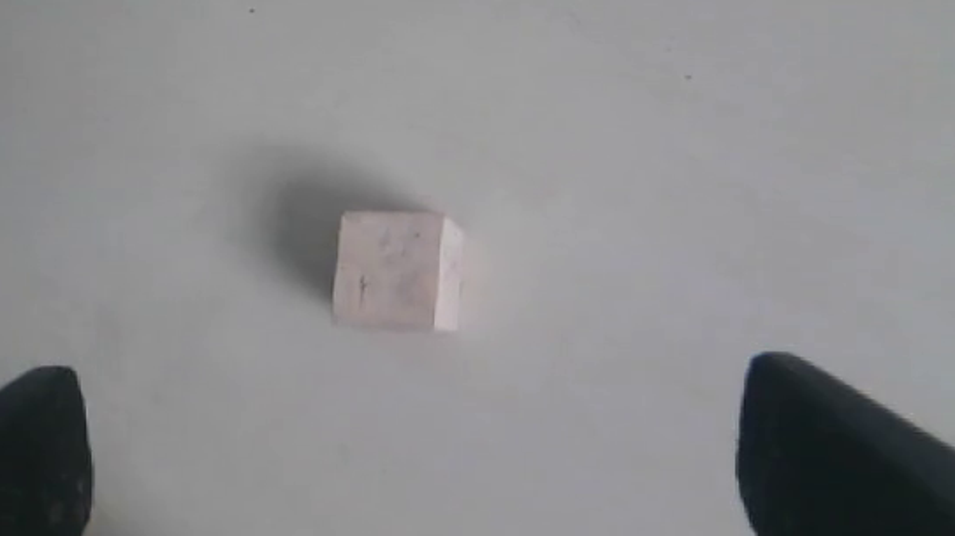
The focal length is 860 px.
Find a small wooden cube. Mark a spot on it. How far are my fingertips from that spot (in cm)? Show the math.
Where the fingertips would meet: at (414, 425), depth ≈ 12.0 cm
Small wooden cube: at (400, 259), depth ≈ 31.7 cm
Ahead = object depth - fingertip depth = 31.7 - 12.0 = 19.7 cm
Right of the fingertips ≈ -0.3 cm
Down from the fingertips ≈ -0.6 cm
Total distance = √(ahead² + right² + down²) = √(19.7² + (-0.3)² + (-0.6)²) = 19.7 cm
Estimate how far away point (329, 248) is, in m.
0.367
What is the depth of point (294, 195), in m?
0.379
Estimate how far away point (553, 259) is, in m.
0.341
